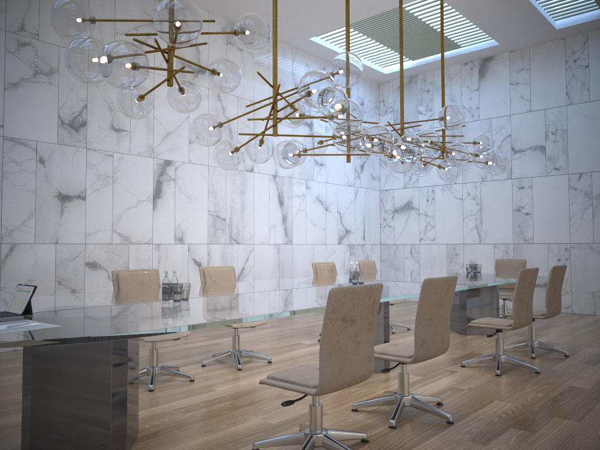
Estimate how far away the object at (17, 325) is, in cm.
242.1
